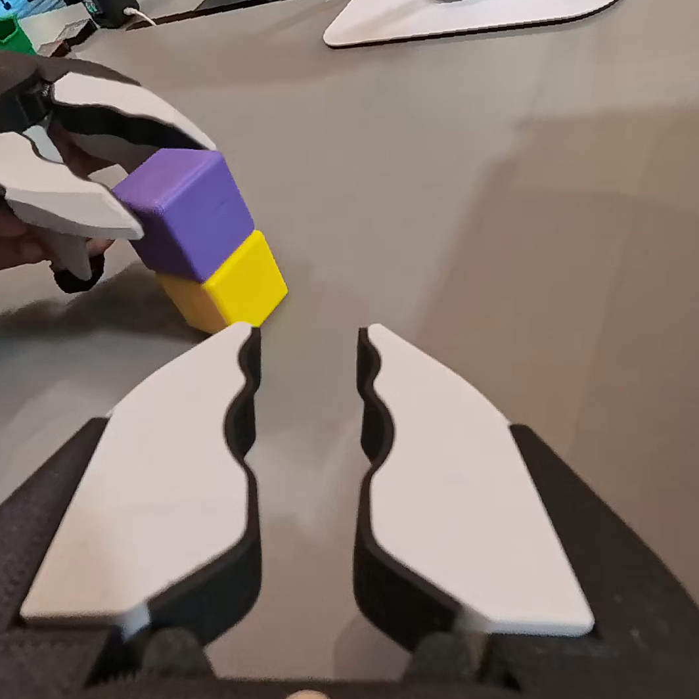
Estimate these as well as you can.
how far away is the worktop at pixel 568,275 from the camera in this shot
Answer: Depth: 233 millimetres.
From where the camera is, is the yellow cube at pixel 234,286 the more distant one compared to the purple cube at pixel 186,210?
Answer: Yes.
Work out which of the surface at 490,606 and the surface at 637,219 is closer to the camera.
Answer: The surface at 490,606, it seems.
At what distance from the camera does the surface at 445,244 appear?
Answer: Its depth is about 267 millimetres.
From the camera, how far is the surface at 389,422?
Answer: 97 millimetres or so.
Estimate the distance from the camera to the surface at 343,481.
Answer: Depth: 206 millimetres.
does the surface at 192,577 sit closer to the lens than the surface at 523,190 does
Answer: Yes.
